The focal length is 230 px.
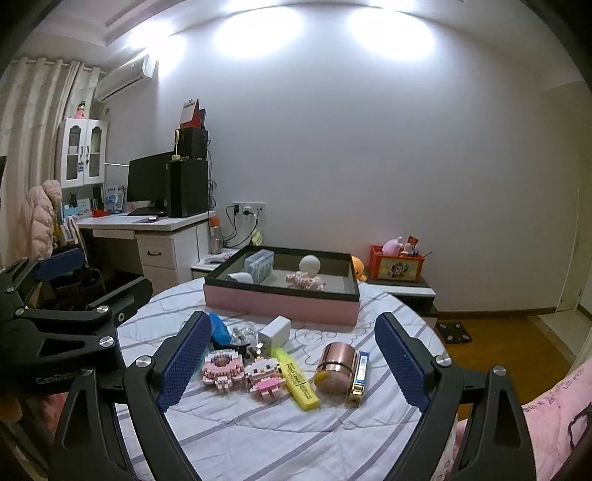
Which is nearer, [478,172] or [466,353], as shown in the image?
[466,353]

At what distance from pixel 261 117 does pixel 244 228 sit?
78.7 centimetres

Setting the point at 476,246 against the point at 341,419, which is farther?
the point at 476,246

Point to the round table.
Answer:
[399,312]

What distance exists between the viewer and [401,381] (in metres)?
0.07

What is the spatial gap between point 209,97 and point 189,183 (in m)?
0.74

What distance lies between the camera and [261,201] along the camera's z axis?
1.51 m

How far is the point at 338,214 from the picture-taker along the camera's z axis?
4.754ft

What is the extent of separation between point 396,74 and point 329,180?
3.161 feet

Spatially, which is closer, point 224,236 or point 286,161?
point 286,161

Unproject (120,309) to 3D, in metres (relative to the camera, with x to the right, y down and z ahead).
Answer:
(-0.092, 0.030, 0.095)

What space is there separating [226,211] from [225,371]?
4.739ft

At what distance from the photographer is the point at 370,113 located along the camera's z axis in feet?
4.00

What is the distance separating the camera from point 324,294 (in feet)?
1.18

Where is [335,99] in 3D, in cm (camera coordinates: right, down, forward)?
(29.2, -101.0, 122.9)

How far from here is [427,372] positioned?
2.44 inches

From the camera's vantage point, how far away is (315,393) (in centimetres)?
22.9

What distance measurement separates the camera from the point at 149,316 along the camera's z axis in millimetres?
341
